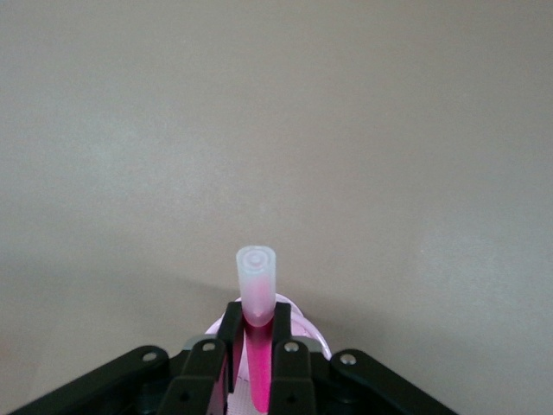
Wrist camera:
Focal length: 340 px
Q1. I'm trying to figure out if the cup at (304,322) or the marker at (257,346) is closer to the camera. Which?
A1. The marker

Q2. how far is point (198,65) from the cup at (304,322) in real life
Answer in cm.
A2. Approximately 25.5 centimetres

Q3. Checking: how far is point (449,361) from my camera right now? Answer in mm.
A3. Approximately 304 millimetres

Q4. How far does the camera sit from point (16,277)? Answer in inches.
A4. Approximately 11.6 inches

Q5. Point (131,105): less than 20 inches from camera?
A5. Yep

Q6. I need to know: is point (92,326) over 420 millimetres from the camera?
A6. Nope

